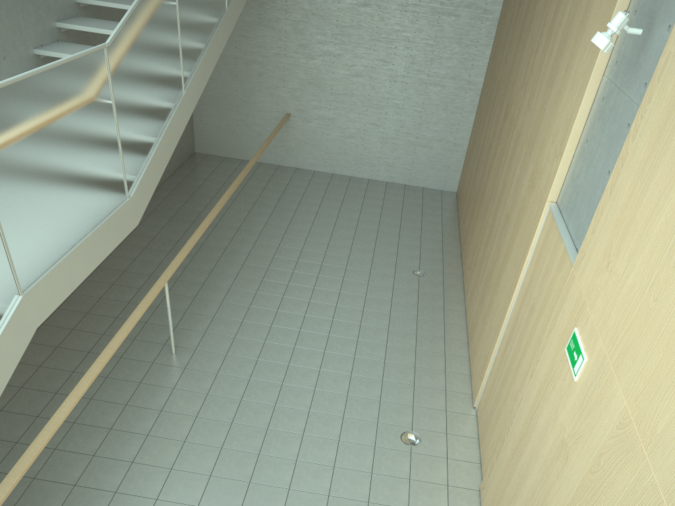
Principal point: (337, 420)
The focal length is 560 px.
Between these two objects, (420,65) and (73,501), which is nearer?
(73,501)

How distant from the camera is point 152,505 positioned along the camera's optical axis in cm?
425

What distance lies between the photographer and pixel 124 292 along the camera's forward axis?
6.38 m

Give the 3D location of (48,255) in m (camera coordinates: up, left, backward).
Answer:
(1.02, 1.77, -3.44)

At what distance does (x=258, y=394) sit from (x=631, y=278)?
3.48m

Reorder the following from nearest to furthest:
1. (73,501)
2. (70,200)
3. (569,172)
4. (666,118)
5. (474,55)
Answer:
(666,118)
(70,200)
(569,172)
(73,501)
(474,55)

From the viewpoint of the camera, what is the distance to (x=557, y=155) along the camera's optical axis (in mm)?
4047

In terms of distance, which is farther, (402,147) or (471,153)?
(402,147)

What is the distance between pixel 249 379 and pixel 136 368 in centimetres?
109

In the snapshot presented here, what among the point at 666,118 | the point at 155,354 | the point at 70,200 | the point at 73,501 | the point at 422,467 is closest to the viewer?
the point at 666,118

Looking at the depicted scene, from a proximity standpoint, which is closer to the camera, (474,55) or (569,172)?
(569,172)

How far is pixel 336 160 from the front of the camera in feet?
32.0

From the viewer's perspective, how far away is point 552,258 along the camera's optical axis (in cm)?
386

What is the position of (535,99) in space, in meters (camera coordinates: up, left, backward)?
(2.88, -1.78, -5.02)

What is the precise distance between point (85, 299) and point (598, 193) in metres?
5.21

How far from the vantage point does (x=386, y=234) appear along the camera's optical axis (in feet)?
27.1

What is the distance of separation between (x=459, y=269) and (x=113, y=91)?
498 cm

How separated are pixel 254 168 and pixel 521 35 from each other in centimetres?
492

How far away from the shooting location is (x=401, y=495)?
15.0ft

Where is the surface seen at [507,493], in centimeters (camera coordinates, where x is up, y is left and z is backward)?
(-51, -118, -391)

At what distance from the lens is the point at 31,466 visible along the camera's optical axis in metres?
4.40

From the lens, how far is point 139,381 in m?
5.28

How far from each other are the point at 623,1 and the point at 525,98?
2.25 meters
